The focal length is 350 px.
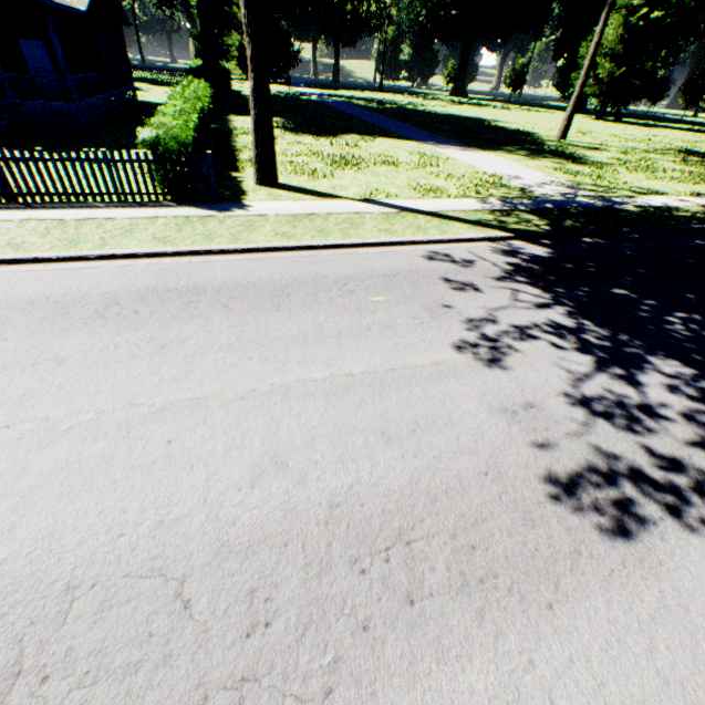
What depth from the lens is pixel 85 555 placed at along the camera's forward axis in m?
3.04

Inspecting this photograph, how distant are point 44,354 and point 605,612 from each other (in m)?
7.04

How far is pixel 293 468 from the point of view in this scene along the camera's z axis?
12.5 feet

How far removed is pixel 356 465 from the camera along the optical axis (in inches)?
154

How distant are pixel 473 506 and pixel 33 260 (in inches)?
346

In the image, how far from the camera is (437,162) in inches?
684

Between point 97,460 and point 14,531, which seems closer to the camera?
point 14,531

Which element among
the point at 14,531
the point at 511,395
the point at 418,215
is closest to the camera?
the point at 14,531

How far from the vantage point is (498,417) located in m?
4.61

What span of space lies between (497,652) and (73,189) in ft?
41.0

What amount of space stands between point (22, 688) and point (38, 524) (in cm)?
124

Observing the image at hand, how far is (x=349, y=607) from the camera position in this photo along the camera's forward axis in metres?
2.88

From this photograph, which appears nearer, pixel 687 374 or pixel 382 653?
pixel 382 653

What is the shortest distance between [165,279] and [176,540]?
203 inches

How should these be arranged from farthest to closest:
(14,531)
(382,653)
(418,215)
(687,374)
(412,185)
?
(412,185)
(418,215)
(687,374)
(14,531)
(382,653)

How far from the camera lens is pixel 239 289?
21.9 feet

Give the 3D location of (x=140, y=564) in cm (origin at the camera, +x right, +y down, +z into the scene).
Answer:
(-180, 180, 301)

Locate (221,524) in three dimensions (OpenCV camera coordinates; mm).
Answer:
(-1218, 1600, 3315)

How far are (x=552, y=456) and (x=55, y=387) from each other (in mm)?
6170

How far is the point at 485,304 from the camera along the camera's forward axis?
688 cm

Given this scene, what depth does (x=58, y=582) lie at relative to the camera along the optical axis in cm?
287

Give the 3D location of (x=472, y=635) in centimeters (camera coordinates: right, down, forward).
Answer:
(94, 223, 279)

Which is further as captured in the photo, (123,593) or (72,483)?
(72,483)
